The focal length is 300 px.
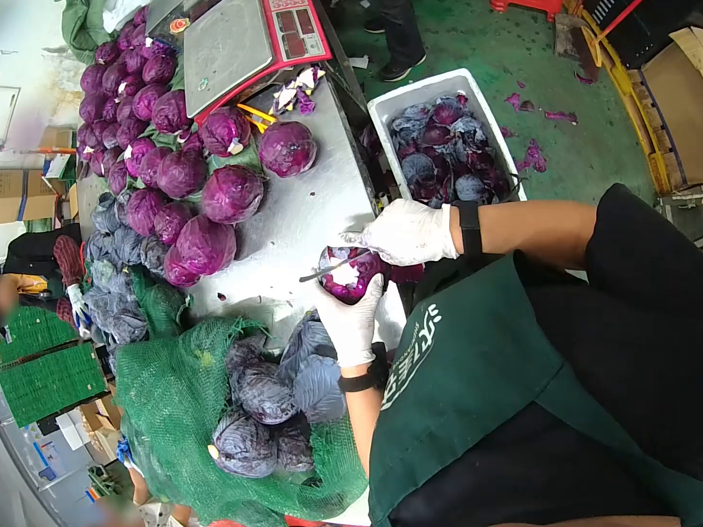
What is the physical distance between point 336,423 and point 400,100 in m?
1.06

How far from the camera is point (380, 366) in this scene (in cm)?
39.3

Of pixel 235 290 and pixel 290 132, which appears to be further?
pixel 235 290

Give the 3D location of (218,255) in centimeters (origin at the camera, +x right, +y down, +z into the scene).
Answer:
(-24.9, -1.6, 51.6)

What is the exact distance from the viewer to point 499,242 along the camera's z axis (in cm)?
28.7

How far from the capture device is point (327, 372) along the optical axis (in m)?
0.56

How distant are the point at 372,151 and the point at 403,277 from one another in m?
0.70

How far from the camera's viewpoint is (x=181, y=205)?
59.7 centimetres

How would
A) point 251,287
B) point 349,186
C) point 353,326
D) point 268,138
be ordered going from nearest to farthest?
point 353,326 → point 268,138 → point 349,186 → point 251,287

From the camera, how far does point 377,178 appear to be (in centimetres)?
109.5

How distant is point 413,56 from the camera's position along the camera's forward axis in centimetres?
109.3

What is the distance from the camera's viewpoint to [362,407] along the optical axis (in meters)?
0.36

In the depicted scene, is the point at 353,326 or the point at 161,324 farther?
the point at 161,324

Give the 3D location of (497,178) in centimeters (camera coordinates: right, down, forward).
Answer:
(51.5, -30.1, 92.4)

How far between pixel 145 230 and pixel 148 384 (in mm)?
371

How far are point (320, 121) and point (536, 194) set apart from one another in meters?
1.06

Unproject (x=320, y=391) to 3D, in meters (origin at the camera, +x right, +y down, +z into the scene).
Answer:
(-0.062, 0.252, 0.544)

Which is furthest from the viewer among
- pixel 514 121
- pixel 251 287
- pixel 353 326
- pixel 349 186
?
pixel 514 121

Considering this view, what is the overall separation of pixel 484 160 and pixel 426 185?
0.24 metres

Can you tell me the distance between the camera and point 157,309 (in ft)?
2.00

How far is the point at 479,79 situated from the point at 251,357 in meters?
1.44

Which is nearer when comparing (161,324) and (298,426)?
(298,426)

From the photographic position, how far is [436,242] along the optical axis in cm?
32.4
